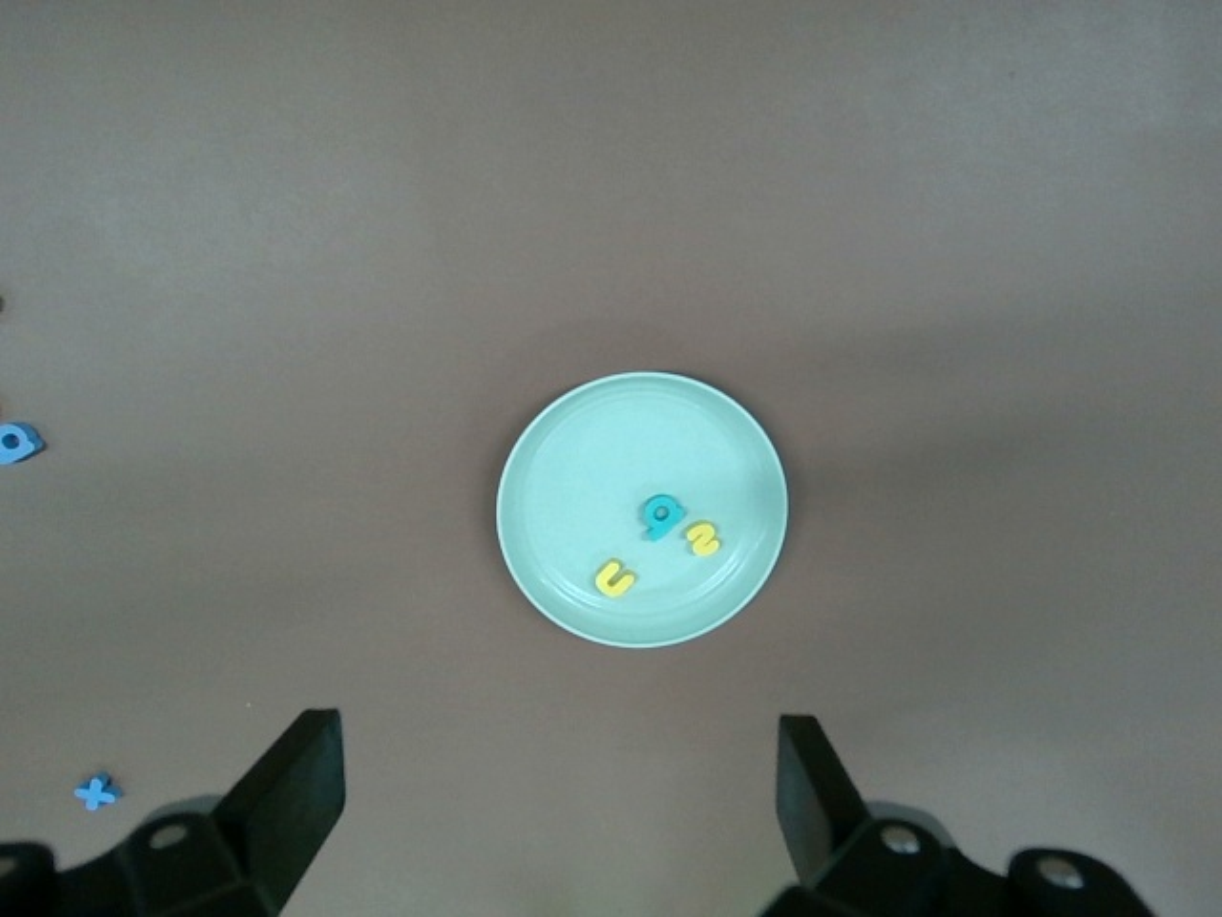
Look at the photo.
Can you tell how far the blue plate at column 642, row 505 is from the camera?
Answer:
52.3cm
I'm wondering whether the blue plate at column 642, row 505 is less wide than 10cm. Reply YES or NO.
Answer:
NO
